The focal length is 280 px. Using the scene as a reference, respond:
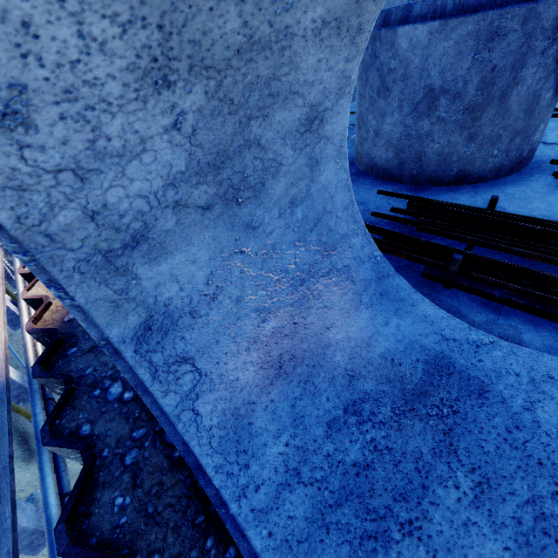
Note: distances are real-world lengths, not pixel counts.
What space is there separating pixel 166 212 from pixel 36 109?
15.0 inches

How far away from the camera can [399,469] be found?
3.08 feet

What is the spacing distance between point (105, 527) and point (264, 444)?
0.73 meters

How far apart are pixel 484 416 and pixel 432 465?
265 mm

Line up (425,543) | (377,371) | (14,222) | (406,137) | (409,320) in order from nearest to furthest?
(14,222) → (425,543) → (377,371) → (409,320) → (406,137)

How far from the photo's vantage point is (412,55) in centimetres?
207

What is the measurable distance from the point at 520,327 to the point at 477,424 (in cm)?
70

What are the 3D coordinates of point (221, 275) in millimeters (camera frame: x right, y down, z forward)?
(-224, -15, 1077)

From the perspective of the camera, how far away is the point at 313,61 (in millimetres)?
890

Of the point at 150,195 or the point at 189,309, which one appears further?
the point at 189,309

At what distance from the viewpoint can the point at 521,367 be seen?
109 centimetres

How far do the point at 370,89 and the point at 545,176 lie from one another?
167 centimetres

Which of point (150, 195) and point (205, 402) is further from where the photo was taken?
point (205, 402)

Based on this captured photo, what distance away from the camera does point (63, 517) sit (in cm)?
110

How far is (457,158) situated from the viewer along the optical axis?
234cm

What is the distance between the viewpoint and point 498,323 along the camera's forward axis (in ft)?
4.67

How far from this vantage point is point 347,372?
3.88 ft

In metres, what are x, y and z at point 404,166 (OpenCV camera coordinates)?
(1.16, -1.03, 2.58)

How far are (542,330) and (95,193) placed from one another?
75.7 inches

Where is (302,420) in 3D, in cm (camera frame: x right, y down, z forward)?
(9, 54, 107)

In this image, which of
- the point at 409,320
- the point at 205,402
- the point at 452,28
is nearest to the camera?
the point at 205,402

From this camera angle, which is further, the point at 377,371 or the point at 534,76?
the point at 534,76

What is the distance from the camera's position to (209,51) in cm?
65
